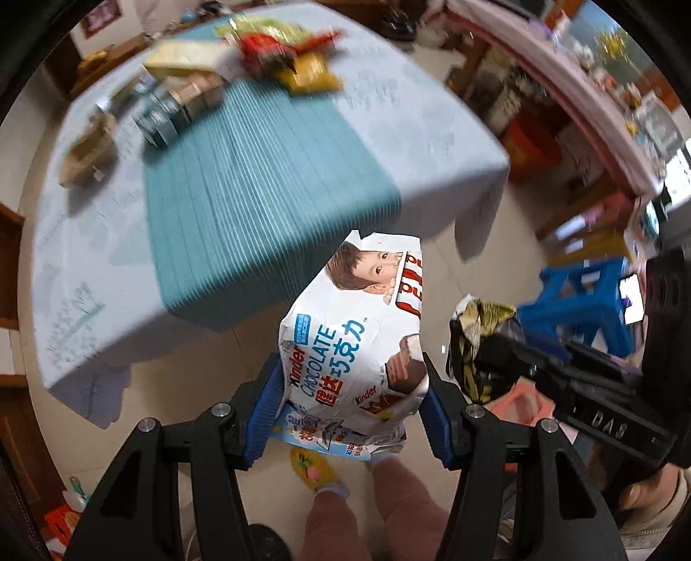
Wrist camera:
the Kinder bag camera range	9.4 centimeters
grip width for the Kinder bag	5.4 centimeters
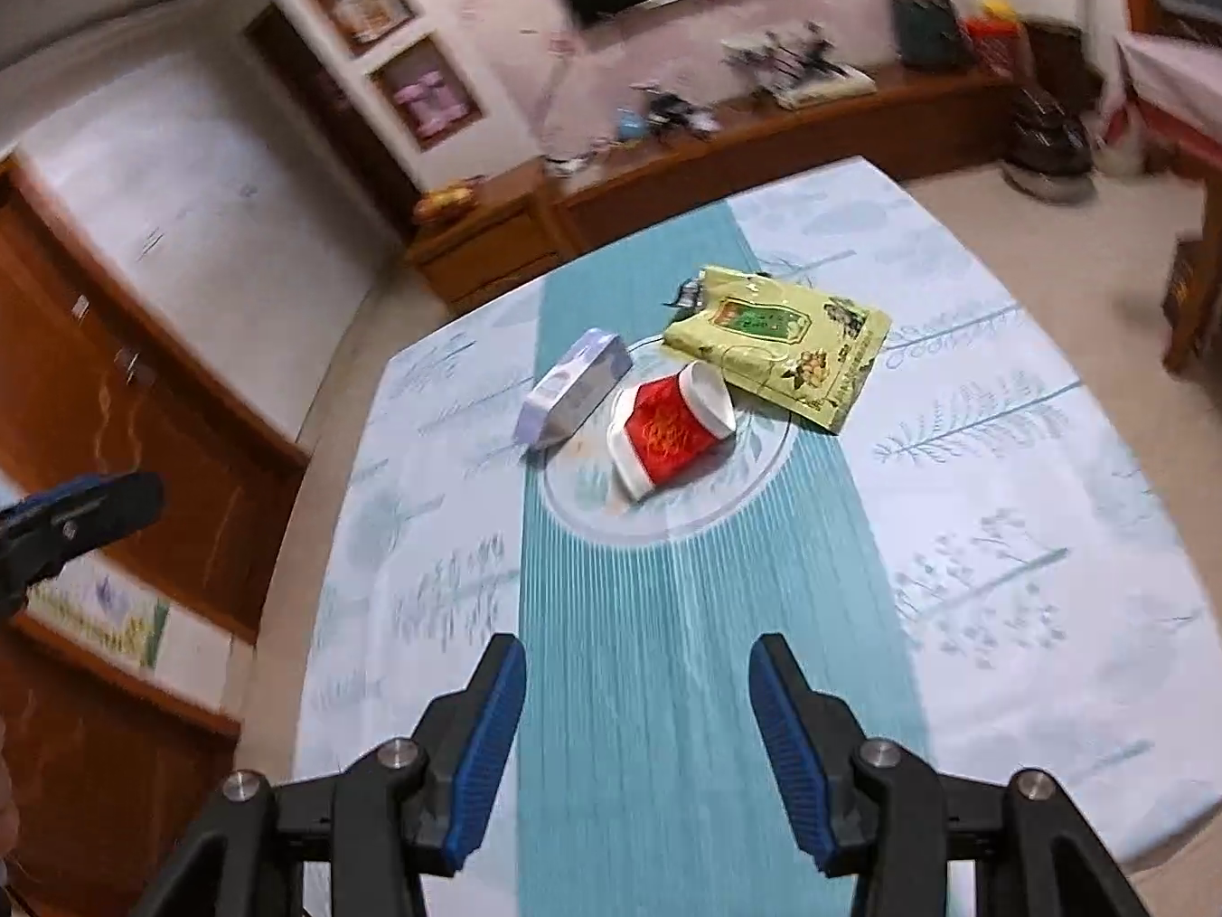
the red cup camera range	35.0 centimeters
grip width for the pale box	4.8 centimeters
